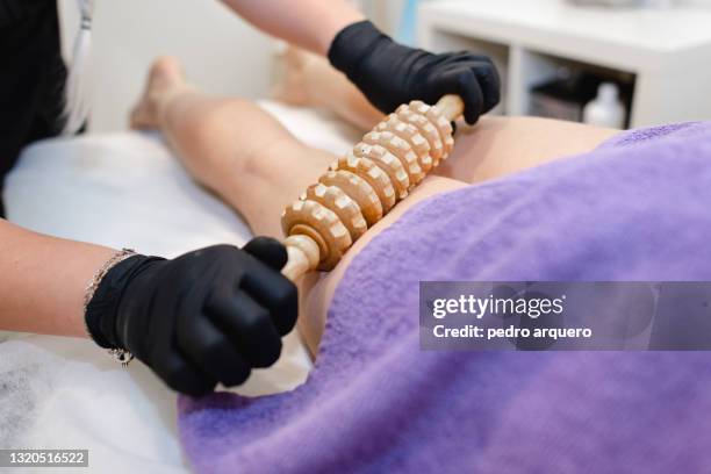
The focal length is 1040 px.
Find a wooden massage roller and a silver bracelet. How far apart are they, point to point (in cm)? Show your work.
Wooden massage roller: pixel (367, 184), depth ≈ 77.0 cm
Silver bracelet: pixel (92, 289), depth ≈ 73.5 cm
Gap across the image ≈ 21.0 cm
Depth gap = 77.0 − 73.5 = 3.5 cm
Total distance = √(gap across the image² + depth gap²) = √(21.0² + 3.5²) = 21.3 cm
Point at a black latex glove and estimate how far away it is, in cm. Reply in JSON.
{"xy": [199, 314], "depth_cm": 66.6}
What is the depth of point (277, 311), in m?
0.688
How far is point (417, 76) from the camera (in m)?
0.943
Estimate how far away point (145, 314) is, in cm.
69.3
